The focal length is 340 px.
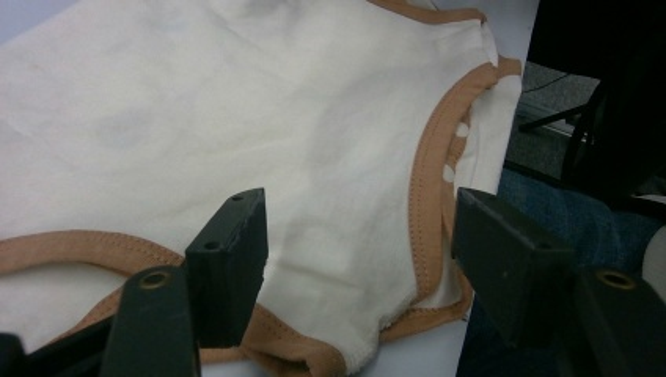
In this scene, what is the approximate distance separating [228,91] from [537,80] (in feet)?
4.115

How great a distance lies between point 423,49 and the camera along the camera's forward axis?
0.666 ft

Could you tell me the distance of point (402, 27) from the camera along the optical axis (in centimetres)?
21.2

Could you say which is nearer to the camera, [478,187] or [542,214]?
[478,187]

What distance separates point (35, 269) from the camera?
0.118 meters

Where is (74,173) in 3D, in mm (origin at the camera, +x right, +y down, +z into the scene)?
(-106, -6, 139)

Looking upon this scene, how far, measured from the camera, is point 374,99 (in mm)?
173

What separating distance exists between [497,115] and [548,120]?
1.011 metres

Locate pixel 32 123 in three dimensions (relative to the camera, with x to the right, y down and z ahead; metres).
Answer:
(-0.132, -0.029, 0.149)

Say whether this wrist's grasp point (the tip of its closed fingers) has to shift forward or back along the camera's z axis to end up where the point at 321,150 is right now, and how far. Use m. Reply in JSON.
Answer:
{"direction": "forward", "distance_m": 0.043}

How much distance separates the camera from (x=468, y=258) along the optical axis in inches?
3.60

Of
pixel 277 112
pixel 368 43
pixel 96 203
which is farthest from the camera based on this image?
pixel 368 43

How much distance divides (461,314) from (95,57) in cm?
20.8

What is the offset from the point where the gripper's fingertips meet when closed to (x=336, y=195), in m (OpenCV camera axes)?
(-0.008, -0.005, 0.031)

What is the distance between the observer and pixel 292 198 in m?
0.143

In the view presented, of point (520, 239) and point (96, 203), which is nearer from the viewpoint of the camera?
point (520, 239)

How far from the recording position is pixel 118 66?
0.171 metres

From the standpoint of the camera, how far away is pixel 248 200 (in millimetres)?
90

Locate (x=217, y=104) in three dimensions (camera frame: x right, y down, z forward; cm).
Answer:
(-5.6, -4.1, 16.5)

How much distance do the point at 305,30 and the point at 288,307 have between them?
0.156 m

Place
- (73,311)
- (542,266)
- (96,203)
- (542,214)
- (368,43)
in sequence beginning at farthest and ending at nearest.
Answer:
(542,214), (368,43), (96,203), (73,311), (542,266)

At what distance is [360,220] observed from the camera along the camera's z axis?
0.137 meters

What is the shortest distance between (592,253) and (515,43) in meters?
0.144

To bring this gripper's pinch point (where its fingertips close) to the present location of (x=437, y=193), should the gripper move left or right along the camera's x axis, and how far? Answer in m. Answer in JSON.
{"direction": "right", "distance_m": 0.033}

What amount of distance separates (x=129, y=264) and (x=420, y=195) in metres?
0.109

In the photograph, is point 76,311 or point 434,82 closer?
point 76,311

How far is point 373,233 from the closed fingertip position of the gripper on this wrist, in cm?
2.4
